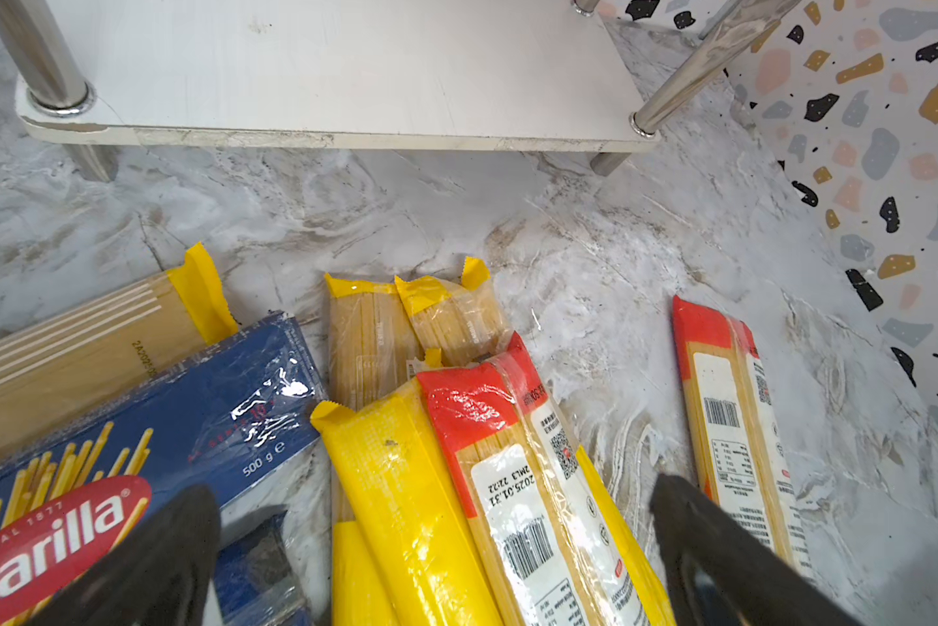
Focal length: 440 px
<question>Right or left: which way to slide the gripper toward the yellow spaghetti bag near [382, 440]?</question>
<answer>The answer is left.</answer>
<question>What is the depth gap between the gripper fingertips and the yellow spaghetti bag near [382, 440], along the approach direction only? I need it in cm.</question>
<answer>The yellow spaghetti bag near [382, 440] is 11.8 cm ahead.</answer>
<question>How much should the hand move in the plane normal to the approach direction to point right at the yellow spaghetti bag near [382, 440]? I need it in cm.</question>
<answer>Aligning the claw with the yellow spaghetti bag near [382, 440] in the gripper frame takes 2.9 cm to the left and 10.9 cm down.</answer>
